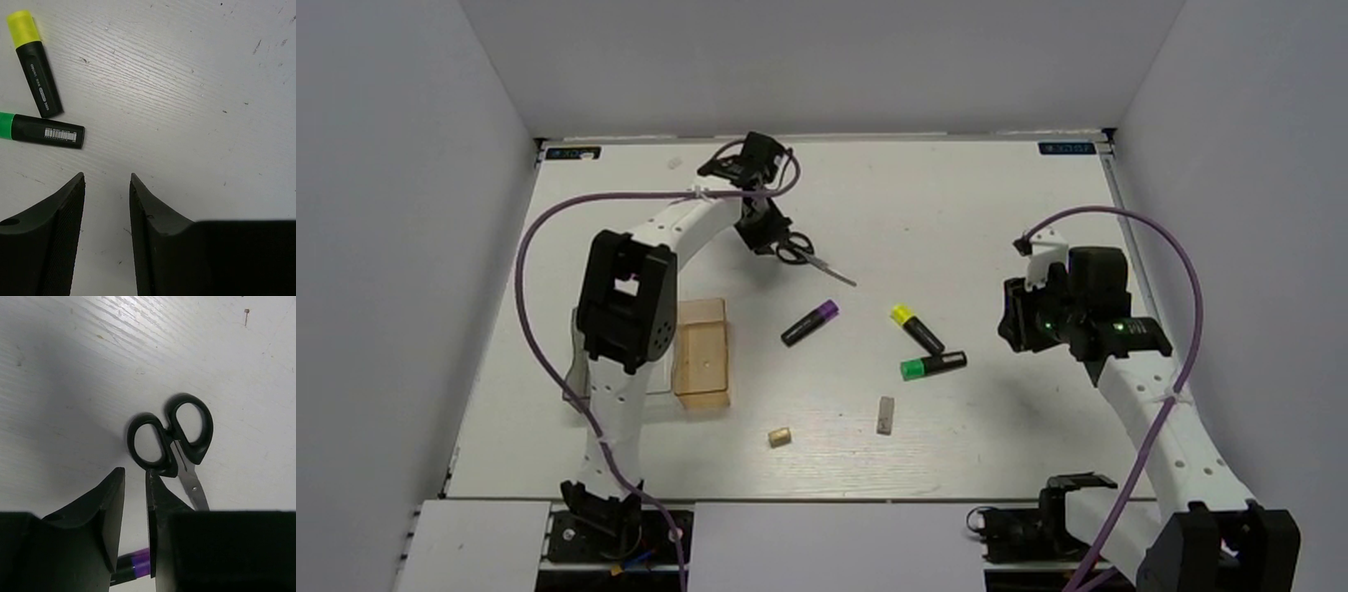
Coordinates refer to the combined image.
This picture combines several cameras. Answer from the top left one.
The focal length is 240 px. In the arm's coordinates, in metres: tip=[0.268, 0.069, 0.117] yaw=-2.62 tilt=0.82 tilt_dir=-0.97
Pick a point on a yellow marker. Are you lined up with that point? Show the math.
Yellow marker: pixel (33, 61)
Where the gripper would land if lowered straight down: (119, 160)
Offset right in the image ≈ -0.085 m
Offset up in the image ≈ 0.099 m
Image right, in the arm's axes = (cos(yaw), sin(yaw)) = (cos(-2.62), sin(-2.62)) = (-0.867, -0.498)
Image up, in the arm's axes = (-sin(yaw), cos(yaw)) = (0.498, -0.867)
Move = offset right · image right + offset up · image up = -0.085 · (-0.867, -0.498) + 0.099 · (0.498, -0.867) = (0.123, -0.044) m
Goal = tip + move = (0.268, 0.069) + (0.123, -0.044) = (0.391, 0.025) m
Length of the move = √(0.123² + (-0.044)²) = 0.131 m
Lined up (within 0.02 m)? 0.131 ≥ 0.02, so no
